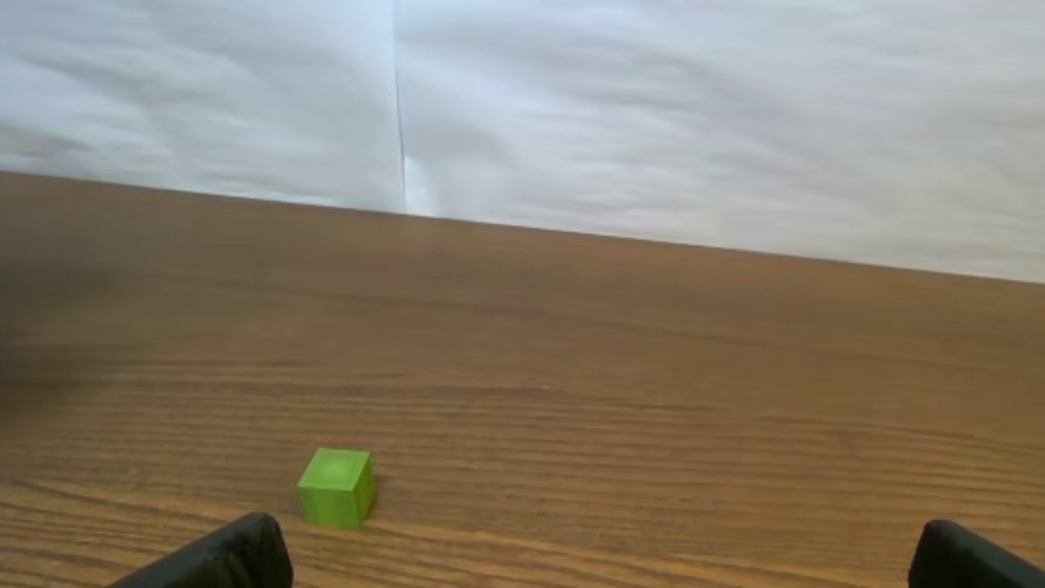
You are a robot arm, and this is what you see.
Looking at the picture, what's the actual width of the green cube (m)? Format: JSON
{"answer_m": 0.034}
